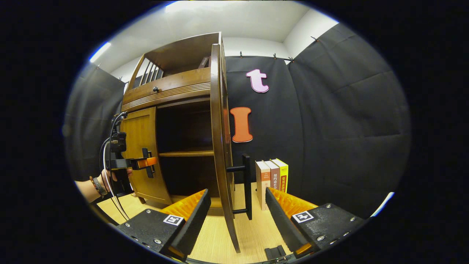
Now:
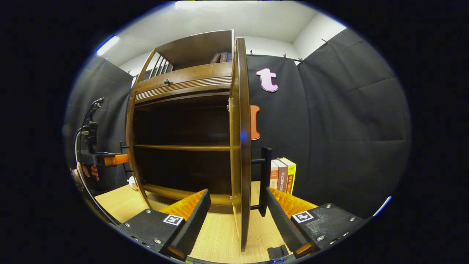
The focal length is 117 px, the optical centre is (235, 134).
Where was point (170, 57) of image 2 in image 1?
[160, 63]
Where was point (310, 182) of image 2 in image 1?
[306, 182]
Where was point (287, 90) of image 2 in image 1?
[278, 90]
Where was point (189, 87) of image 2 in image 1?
[178, 94]
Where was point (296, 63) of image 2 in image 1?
[286, 62]
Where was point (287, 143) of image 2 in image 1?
[280, 143]
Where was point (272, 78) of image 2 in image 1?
[263, 79]
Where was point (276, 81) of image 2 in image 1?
[267, 81]
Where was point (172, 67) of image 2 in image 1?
[162, 72]
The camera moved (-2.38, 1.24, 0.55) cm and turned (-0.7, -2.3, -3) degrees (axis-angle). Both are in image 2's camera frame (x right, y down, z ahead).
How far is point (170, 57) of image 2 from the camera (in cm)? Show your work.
Match in image 1: (160, 63)
Lens distortion: too large to triangulate
Depth by eye ≈ 66.5 cm
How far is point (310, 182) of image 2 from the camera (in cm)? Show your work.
Match in image 1: (306, 182)
Lens distortion: too large to triangulate
Depth by eye ≈ 86.7 cm
